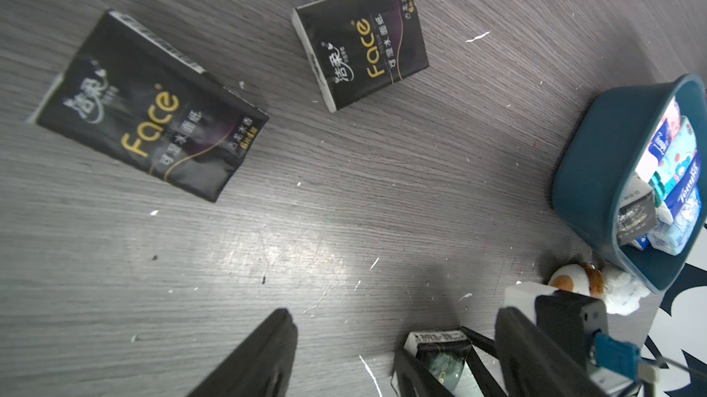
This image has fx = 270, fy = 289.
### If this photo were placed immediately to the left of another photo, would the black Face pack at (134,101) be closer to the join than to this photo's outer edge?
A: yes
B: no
B

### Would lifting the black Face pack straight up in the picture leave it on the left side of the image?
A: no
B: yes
B

